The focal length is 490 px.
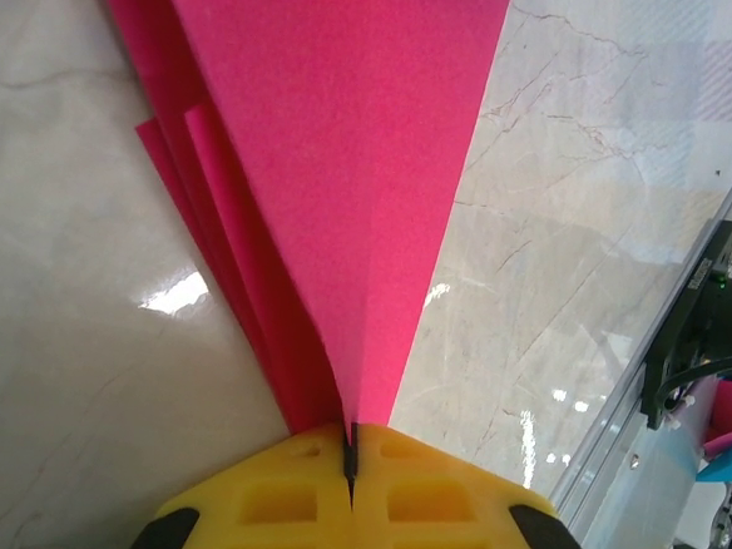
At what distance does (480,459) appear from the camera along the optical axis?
0.151 meters

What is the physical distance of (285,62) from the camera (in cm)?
6.8

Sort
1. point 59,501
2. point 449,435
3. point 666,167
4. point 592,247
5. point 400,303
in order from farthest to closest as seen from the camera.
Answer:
point 666,167 → point 592,247 → point 449,435 → point 400,303 → point 59,501

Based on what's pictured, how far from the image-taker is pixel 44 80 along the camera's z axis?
0.047m

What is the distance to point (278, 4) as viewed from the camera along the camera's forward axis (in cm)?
6.5

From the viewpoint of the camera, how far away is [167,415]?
0.066m

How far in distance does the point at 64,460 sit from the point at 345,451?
39 mm

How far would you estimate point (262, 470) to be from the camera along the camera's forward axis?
7.3 cm

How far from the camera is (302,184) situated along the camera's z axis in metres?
0.074

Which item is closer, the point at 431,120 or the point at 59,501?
the point at 59,501

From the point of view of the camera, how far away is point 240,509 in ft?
0.212

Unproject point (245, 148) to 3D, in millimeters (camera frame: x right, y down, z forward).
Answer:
(-16, -17, 66)

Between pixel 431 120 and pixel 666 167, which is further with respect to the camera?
pixel 666 167

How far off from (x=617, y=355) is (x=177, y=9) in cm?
25.6

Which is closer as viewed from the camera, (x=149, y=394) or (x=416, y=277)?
(x=149, y=394)

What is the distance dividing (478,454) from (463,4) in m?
0.120

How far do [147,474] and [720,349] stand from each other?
39.2cm

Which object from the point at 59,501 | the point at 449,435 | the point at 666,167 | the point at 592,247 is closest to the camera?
the point at 59,501

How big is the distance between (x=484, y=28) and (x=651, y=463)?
0.433 metres

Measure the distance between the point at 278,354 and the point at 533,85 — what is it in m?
0.093

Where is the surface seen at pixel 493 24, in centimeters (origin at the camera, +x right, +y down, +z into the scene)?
(2.7, -5.3, 10.4)

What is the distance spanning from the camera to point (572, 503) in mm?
250

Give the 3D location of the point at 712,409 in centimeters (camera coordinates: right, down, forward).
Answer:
(50.0, 19.4, 72.5)
